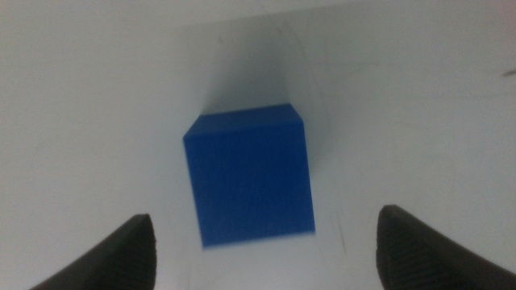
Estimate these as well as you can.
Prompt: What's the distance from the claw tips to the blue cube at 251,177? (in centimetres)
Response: I'd put it at 3.2 cm.

